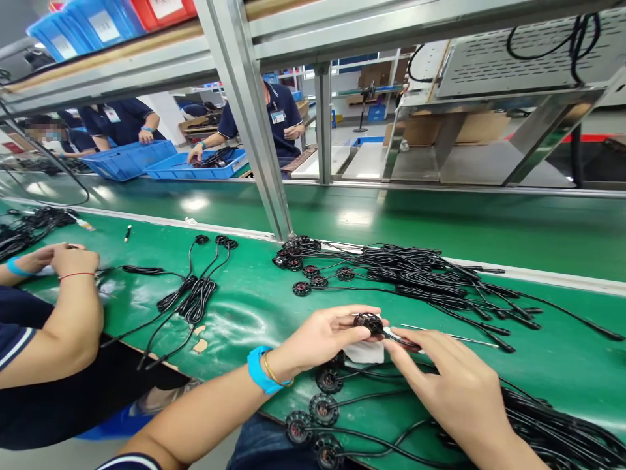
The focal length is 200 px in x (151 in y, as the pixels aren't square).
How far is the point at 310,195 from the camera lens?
2.732 ft

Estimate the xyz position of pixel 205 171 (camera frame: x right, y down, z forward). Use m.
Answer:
(-0.557, -0.435, 0.994)

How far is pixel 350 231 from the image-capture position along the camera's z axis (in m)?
0.946

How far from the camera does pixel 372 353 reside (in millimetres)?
329

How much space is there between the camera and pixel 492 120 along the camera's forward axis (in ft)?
3.478

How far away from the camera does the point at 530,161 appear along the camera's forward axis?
67.7cm

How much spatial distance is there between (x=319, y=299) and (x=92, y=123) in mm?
2157

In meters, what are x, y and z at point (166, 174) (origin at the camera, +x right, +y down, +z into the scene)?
(-0.833, -0.460, 1.065)

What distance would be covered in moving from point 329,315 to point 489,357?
0.266m

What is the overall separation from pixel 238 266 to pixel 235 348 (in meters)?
0.234

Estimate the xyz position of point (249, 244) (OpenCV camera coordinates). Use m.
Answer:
(-0.187, 0.035, 0.583)

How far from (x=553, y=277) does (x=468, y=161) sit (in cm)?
74.3

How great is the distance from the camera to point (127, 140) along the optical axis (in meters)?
1.335

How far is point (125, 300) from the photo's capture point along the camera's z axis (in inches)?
17.33

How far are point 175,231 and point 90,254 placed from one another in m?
0.238

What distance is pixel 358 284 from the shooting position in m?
0.452

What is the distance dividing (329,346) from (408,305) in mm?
219

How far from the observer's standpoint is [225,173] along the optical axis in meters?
0.983
